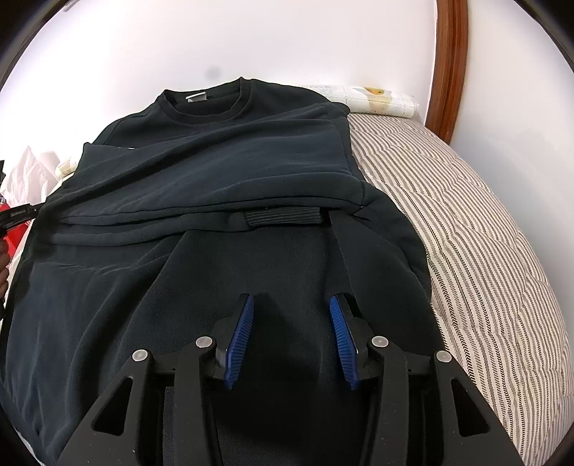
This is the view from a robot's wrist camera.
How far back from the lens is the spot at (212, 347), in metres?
Around 0.072 m.

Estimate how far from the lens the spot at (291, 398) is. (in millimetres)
About 87 mm from the camera.

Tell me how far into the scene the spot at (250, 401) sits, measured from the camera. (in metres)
The spot at (250, 401) sits about 0.085 m away.

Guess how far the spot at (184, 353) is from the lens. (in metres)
Maybe 0.067 m.

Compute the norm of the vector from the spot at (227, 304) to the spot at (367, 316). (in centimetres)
About 7.7 cm.

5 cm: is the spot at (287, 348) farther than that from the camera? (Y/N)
Y

